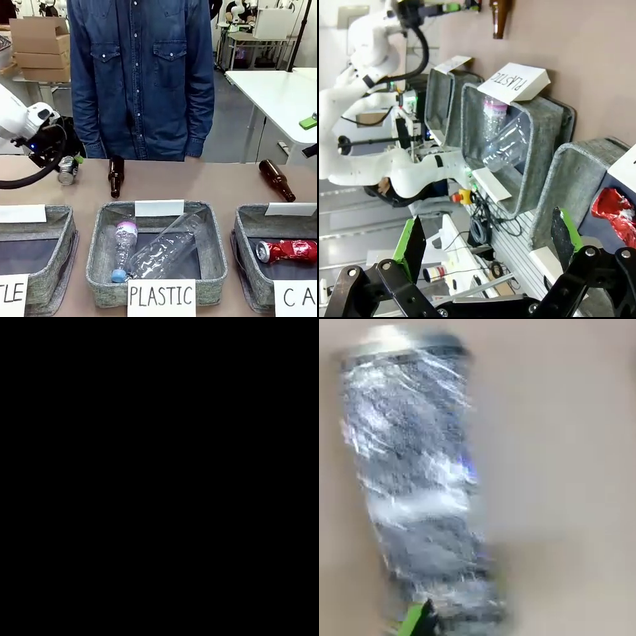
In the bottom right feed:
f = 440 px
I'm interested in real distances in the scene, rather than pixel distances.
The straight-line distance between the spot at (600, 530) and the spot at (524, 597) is 5.1 centimetres.
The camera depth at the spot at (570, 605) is 20.4 centimetres.
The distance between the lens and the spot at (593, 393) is 21.3 centimetres.
